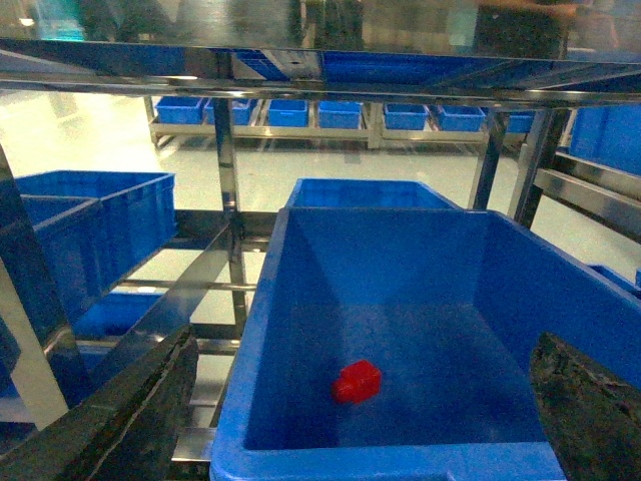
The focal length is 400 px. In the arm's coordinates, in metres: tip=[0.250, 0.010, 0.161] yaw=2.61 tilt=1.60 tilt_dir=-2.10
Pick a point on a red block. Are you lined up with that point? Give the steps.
Red block: pixel (358, 380)
Spot straight below the gripper: below the image
Error right in the image ≈ 0.030 m
Error up in the image ≈ 0.258 m
Image right, in the arm's axes = (cos(yaw), sin(yaw)) = (cos(2.61), sin(2.61)) = (-0.862, 0.507)
Image up, in the arm's axes = (-sin(yaw), cos(yaw)) = (-0.507, -0.862)
Move = error right · image right + error up · image up = 0.030 · (-0.862, 0.507) + 0.258 · (-0.507, -0.862) = (-0.157, -0.207) m
Goal = tip + move = (0.250, 0.010) + (-0.157, -0.207) = (0.093, -0.197) m
Length of the move = √((-0.157)² + (-0.207)²) = 0.260 m
Lined up (within 0.02 m)? 0.260 ≥ 0.02, so no
